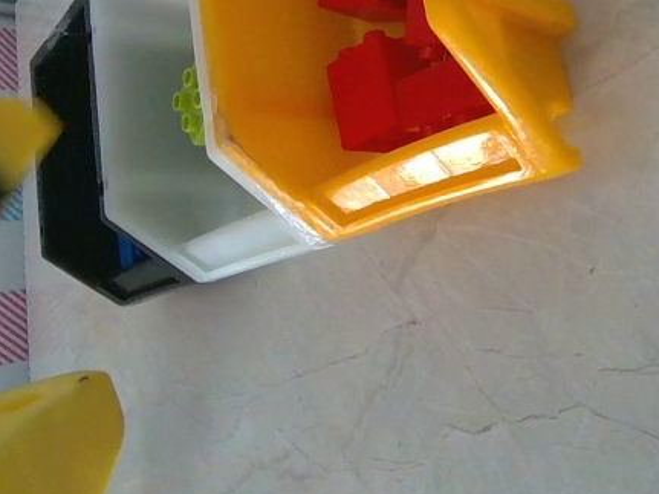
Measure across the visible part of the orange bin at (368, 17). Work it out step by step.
Physical size ≈ 14.6 cm
Opposite edges: (199, 26), (569, 7)
Size in pixels = √((569 − 199)² + (26 − 7)²) = 370 px
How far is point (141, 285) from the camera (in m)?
0.388
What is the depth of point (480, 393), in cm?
24.2
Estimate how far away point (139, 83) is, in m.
0.345
